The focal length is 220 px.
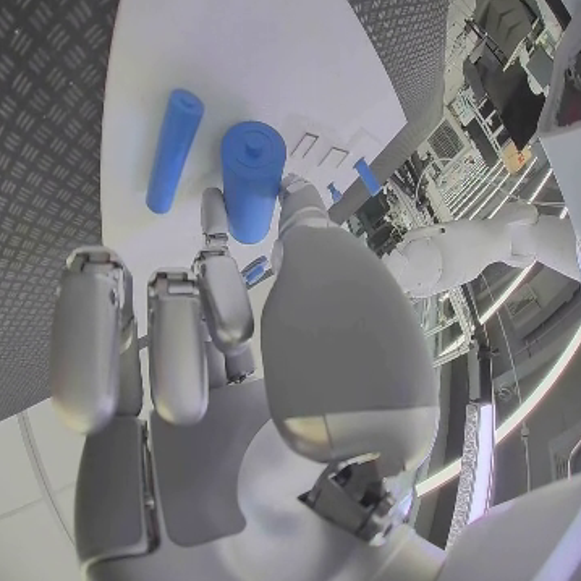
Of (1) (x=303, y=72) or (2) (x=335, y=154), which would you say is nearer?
(1) (x=303, y=72)

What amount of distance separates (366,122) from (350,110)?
1.97 inches

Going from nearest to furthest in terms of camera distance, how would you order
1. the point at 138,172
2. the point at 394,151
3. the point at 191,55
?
the point at 191,55 < the point at 138,172 < the point at 394,151

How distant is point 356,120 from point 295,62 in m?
0.12

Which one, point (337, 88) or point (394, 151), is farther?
point (394, 151)

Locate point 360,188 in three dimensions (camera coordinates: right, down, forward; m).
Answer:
(0.167, -0.185, 0.471)

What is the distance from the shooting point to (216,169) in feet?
0.38

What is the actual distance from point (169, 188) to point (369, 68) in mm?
160

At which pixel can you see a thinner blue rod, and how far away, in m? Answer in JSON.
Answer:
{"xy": [175, 151], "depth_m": 0.069}

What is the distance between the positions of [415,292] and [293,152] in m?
0.35

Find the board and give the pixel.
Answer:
(203, 12)

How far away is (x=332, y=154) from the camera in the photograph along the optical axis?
163mm

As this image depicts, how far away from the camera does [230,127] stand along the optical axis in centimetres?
9.6

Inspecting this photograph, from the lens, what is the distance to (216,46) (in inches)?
2.21

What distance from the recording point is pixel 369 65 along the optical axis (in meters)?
0.12

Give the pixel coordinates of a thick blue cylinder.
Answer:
(253, 180)

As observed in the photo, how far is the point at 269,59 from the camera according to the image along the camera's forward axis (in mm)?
76

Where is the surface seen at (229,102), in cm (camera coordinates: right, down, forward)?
(-2.8, -7.1, 8.3)

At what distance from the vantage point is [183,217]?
0.13 m

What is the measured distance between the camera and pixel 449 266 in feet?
1.22
